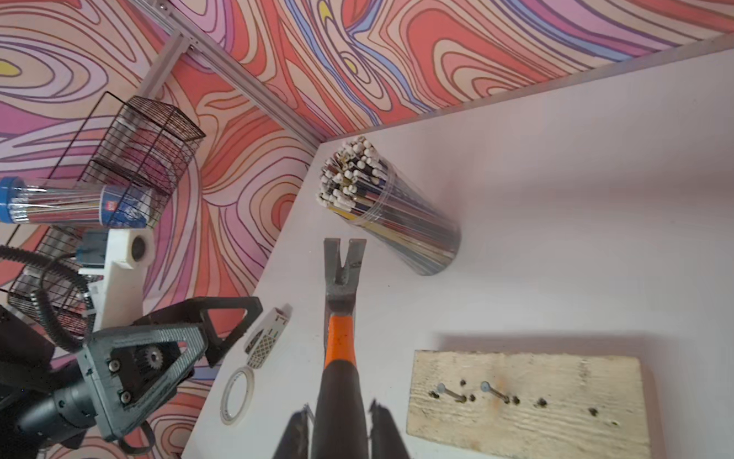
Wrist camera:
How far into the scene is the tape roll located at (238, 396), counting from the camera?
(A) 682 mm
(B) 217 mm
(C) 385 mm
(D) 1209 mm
A
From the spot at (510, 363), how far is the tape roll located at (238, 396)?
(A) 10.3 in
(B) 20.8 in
B
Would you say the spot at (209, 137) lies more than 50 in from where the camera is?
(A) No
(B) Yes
A
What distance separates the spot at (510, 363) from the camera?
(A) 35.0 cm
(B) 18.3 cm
A
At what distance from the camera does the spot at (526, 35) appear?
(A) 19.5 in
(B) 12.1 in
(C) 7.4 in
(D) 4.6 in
A
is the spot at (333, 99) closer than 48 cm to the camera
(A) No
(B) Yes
A
